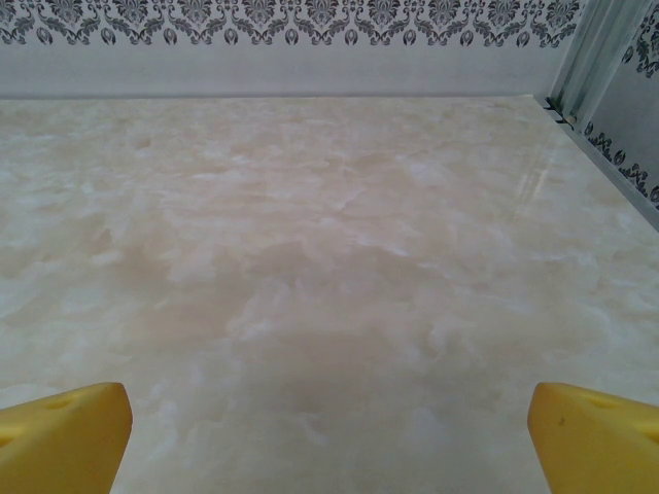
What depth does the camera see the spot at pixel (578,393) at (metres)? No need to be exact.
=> About 0.08 metres from the camera.
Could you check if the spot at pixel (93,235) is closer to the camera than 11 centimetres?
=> nope
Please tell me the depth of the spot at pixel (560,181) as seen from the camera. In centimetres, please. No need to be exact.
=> It's roughly 31 centimetres from the lens.
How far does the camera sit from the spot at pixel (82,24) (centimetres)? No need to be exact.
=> The camera is 38 centimetres from the spot at pixel (82,24).
